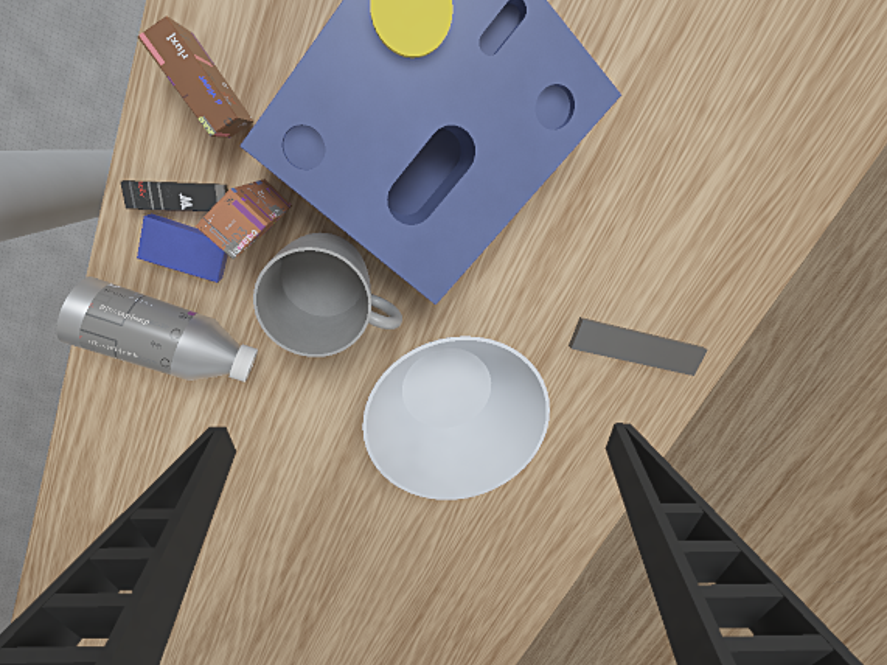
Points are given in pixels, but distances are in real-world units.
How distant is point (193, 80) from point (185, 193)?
Approx. 9 cm
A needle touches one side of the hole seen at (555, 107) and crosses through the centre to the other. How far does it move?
Approx. 3 cm
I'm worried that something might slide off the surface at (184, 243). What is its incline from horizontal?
Approx. 0 degrees
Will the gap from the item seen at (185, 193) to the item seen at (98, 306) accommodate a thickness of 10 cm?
No
